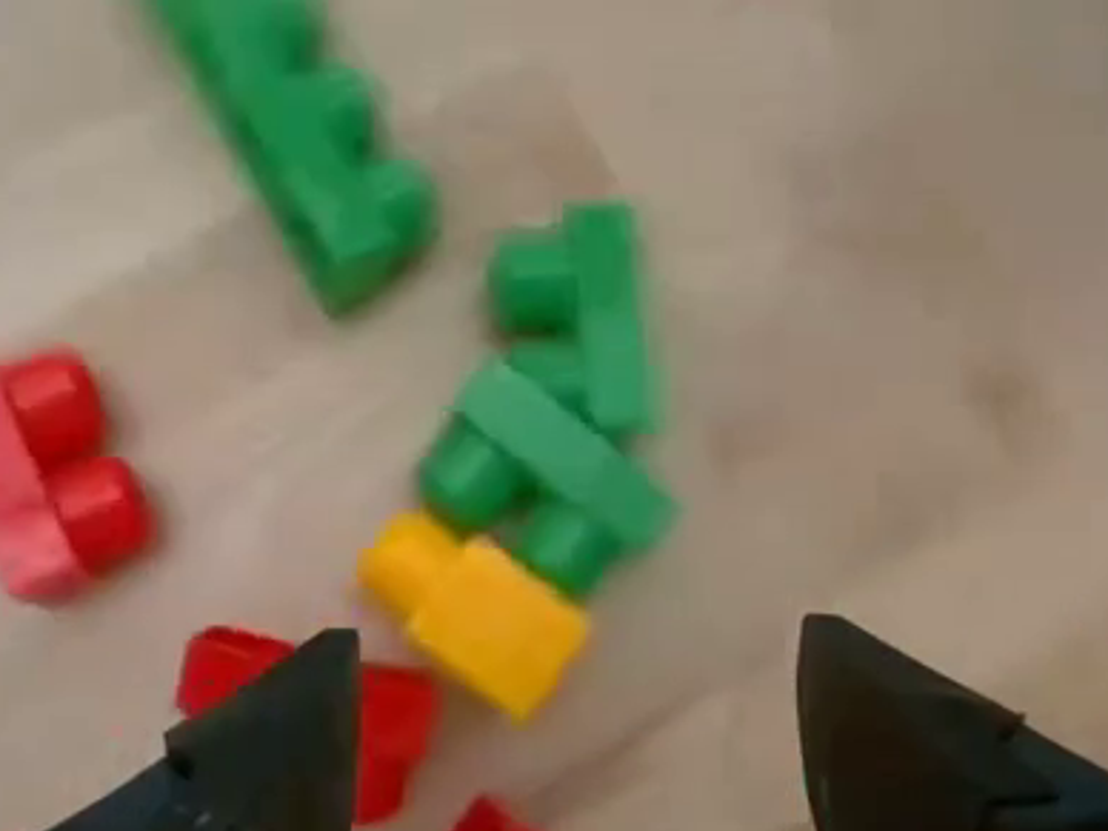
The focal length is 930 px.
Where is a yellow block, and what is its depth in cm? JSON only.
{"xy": [492, 623], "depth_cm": 24.6}
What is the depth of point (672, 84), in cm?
30.3
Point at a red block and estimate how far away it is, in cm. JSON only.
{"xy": [55, 498], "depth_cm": 24.3}
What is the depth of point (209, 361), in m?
0.279
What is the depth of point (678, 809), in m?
0.274
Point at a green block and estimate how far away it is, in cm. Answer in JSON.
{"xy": [352, 198], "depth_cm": 25.6}
